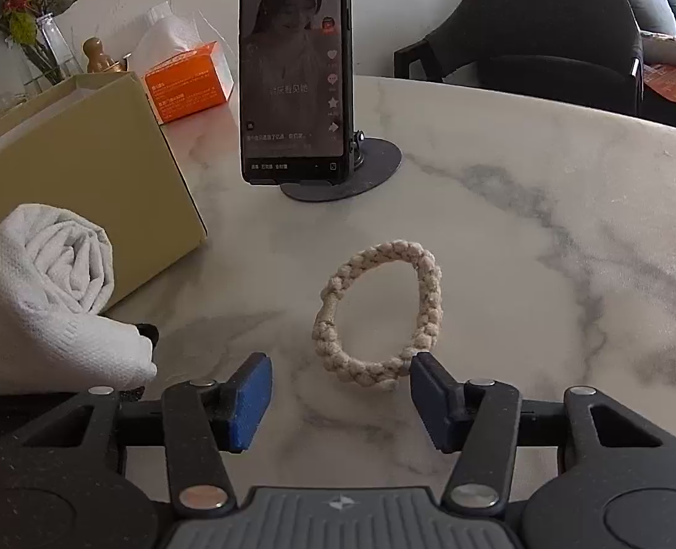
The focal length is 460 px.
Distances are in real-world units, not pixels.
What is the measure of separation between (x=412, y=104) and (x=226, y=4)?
0.499m

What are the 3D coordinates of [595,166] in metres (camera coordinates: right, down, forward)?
(0.161, -0.066, 0.250)

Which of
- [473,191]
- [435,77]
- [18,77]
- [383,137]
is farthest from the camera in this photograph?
[435,77]

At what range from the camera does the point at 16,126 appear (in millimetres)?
356

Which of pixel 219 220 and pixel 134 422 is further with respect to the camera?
pixel 219 220

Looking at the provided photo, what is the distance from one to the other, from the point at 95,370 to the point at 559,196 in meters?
0.241

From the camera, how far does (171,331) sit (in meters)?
0.233

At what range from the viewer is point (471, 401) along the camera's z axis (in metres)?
0.106

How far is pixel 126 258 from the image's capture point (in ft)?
0.826

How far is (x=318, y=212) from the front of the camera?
0.285 meters

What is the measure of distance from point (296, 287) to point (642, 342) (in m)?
0.166

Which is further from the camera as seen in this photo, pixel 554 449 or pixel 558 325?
pixel 558 325

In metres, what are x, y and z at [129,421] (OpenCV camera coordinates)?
(-0.044, 0.032, 0.088)

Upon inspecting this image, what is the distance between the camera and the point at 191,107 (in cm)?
52.7

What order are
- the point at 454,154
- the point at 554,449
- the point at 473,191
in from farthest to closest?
the point at 454,154
the point at 473,191
the point at 554,449

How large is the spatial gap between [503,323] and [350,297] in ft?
0.241

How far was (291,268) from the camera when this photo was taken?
25.0 cm

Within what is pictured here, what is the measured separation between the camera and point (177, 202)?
0.260 metres

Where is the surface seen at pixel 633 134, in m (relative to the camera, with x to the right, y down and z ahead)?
(0.208, -0.096, 0.266)

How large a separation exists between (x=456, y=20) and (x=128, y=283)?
3.205 ft

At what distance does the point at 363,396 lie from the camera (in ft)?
0.576

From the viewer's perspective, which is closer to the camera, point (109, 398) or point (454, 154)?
point (109, 398)
